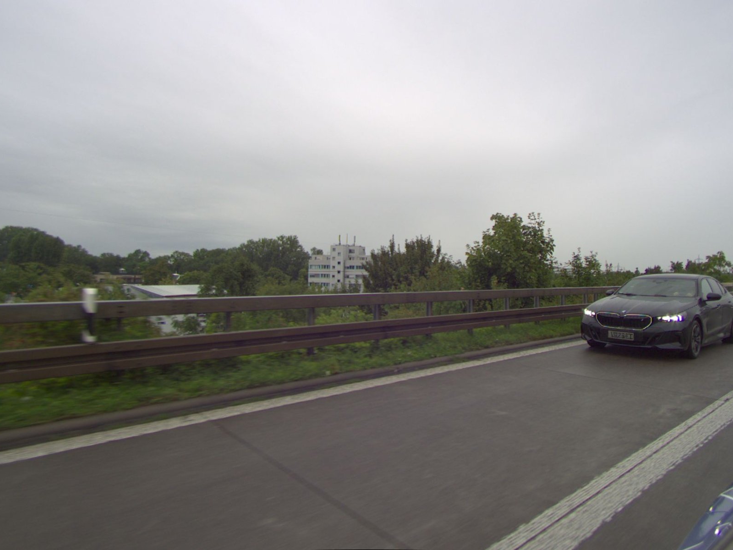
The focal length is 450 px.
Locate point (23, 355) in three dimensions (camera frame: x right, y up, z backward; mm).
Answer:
(-3310, -747, -4431)

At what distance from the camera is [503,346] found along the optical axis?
8.81 meters

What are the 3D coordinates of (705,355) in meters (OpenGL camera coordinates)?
(6.15, -1.41, -8.20)

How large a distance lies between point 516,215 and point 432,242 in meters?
6.73

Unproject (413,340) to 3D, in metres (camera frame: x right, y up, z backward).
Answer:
(0.88, -1.17, -8.48)

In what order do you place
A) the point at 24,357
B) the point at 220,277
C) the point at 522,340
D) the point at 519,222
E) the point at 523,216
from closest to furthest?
the point at 24,357 < the point at 522,340 < the point at 519,222 < the point at 523,216 < the point at 220,277

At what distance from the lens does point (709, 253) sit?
3861cm

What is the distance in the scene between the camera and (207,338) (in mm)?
5585

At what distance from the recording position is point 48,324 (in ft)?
16.2

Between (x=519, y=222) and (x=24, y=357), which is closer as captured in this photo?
(x=24, y=357)

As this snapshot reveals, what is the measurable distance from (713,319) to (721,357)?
846 millimetres

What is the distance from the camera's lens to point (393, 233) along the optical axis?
25.8 meters

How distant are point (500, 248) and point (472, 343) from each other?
11.2 m

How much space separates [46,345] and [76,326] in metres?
0.34

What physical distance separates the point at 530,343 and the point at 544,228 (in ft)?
37.0

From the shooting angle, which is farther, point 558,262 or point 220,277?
point 220,277

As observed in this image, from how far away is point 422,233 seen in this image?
24.1 metres

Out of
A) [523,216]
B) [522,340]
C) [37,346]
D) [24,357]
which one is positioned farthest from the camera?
[523,216]

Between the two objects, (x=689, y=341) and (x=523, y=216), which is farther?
(x=523, y=216)

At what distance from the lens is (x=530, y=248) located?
62.1ft

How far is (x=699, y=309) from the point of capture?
830cm

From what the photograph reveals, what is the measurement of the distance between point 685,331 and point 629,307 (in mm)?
933

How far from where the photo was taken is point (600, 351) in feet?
28.1
